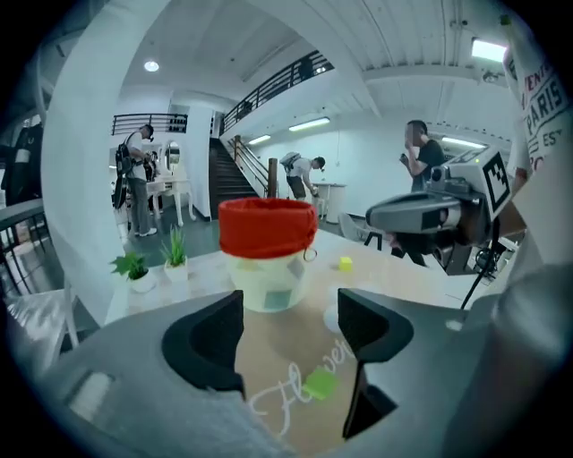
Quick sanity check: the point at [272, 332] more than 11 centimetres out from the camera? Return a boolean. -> True
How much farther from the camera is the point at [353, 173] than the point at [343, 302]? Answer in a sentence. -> The point at [353, 173] is 287 centimetres farther back.
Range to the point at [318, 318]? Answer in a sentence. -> I'd estimate 21 centimetres.
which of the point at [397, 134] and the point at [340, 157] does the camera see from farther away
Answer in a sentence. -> The point at [340, 157] is more distant.
